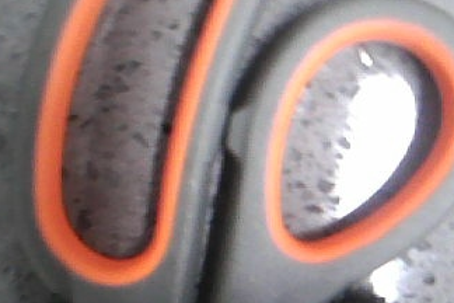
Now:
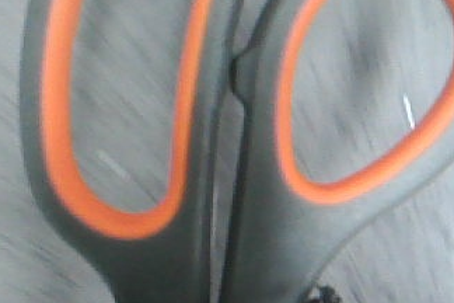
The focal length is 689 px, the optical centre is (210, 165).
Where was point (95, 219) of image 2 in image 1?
moved
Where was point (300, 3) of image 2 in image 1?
moved
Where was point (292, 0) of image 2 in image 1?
moved
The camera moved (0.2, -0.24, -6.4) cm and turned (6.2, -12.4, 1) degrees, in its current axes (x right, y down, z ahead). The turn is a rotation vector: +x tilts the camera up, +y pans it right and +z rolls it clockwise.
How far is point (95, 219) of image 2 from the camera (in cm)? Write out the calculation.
Same point in image 1: it moved, so can't triangulate
Estimated depth ≈ 10.5 cm
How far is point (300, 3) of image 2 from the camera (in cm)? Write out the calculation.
Same point in image 1: it moved, so can't triangulate
Estimated depth ≈ 9.8 cm
